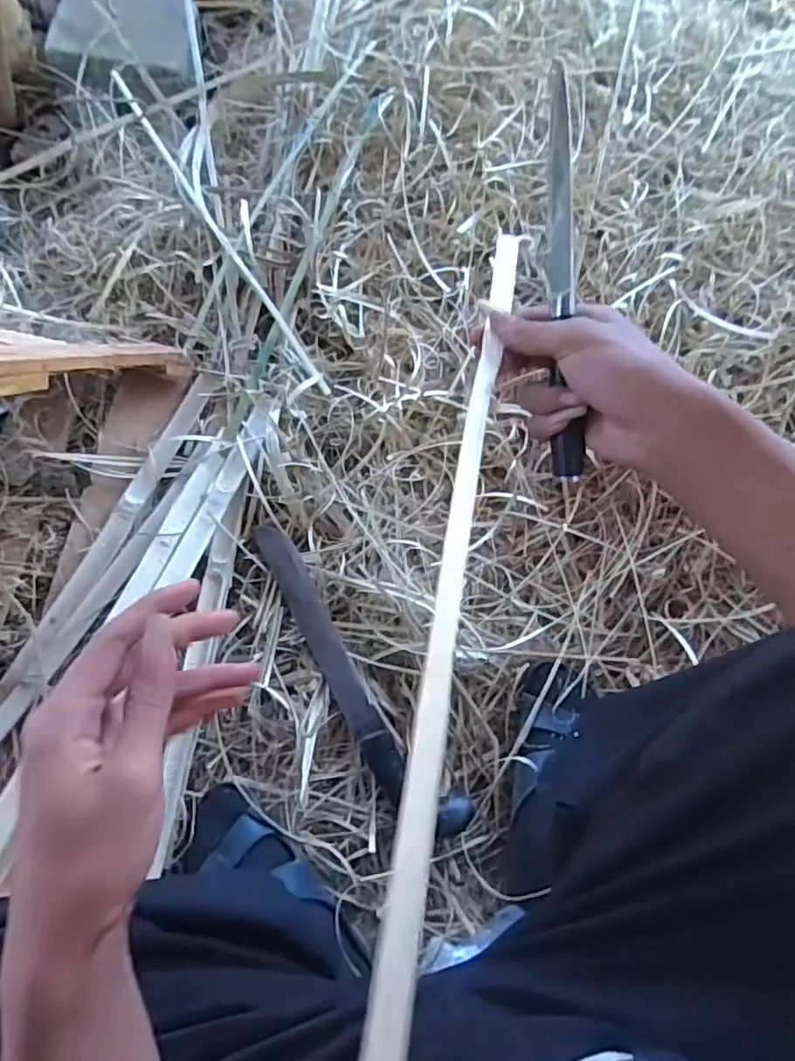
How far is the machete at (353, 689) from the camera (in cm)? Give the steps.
Opposite edges: (252, 535), (459, 833)
Actual size across the view ≈ 39.5 cm
Apparent size = √((459 − 252)² + (833 − 535)²) = 363 px
Focal length ≈ 600 px
Distance = focal length × actual size / apparent size = 600 × 39.5 / 363 = 65.3 cm
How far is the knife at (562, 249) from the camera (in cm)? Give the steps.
Opposite edges: (557, 65), (567, 481)
Actual size across the view ≈ 24.4 cm
Apparent size = √((567 − 557)² + (481 − 65)²) = 416 px
Distance = focal length × actual size / apparent size = 600 × 24.4 / 416 = 35.2 cm
